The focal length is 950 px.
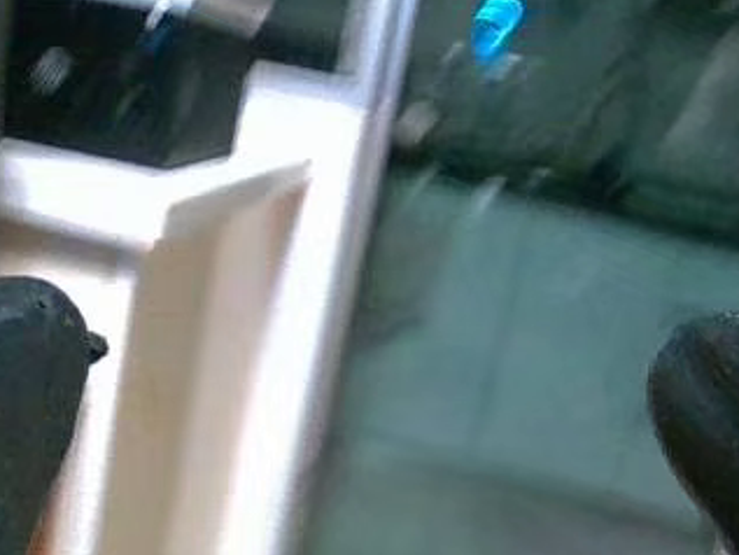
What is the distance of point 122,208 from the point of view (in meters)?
0.661

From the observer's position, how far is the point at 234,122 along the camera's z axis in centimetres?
91.2

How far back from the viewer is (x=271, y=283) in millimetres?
1101

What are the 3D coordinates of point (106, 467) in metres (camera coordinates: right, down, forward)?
(-0.208, 0.149, 0.723)

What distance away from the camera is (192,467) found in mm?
967

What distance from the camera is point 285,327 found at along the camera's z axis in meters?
1.138

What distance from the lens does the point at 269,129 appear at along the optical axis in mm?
1074

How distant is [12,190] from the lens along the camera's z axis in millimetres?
659

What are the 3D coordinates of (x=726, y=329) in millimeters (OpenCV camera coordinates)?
(34, 5, 93)

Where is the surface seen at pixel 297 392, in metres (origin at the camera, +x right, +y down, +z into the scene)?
(-0.092, 0.143, 1.153)

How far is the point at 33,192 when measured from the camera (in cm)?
66.1

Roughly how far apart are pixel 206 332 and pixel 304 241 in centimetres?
24.8

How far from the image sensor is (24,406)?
0.083 m
